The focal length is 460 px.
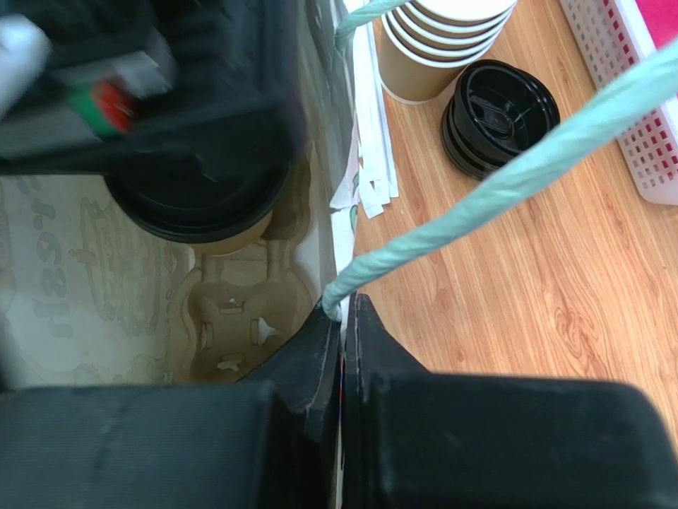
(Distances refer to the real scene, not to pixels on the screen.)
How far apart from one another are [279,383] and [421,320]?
0.321m

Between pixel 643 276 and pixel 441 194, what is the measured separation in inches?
7.86

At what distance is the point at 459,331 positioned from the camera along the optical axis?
38.9 cm

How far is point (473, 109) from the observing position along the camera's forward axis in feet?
1.170

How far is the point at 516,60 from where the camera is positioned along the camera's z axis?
426mm

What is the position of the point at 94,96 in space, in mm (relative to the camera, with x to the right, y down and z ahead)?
(-42, -27, 78)

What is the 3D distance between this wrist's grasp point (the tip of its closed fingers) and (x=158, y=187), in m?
0.102

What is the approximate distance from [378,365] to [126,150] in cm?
6.3

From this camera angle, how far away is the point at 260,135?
86mm

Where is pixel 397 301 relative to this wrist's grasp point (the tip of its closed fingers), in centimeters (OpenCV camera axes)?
(5.0, 2.3, 23.9)

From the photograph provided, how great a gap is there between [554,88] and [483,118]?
127 millimetres

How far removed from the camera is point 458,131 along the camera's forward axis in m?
0.350

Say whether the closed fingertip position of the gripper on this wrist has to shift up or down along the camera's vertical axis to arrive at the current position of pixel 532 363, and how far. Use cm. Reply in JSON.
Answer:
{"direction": "down", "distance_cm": 7.7}

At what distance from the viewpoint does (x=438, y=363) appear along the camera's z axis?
38.4cm

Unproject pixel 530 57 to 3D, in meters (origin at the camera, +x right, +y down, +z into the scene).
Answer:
(0.182, -0.187, 0.428)

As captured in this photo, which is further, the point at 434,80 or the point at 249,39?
the point at 434,80

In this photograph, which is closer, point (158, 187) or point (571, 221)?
point (158, 187)

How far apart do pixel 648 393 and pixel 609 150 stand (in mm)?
221

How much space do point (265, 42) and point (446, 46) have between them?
24.9 cm

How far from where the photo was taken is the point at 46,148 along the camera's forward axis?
8.7 cm

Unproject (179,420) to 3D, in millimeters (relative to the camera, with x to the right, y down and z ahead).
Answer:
(-11, 12, 33)

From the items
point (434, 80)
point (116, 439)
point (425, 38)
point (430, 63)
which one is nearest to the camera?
point (116, 439)

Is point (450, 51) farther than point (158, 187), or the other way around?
point (450, 51)

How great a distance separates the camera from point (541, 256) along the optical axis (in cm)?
40.3

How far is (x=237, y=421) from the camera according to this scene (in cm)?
3.3

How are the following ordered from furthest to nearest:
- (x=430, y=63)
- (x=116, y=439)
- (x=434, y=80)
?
(x=434, y=80), (x=430, y=63), (x=116, y=439)

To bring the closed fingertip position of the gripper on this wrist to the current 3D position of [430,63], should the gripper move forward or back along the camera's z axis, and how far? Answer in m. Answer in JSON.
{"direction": "forward", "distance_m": 0.171}
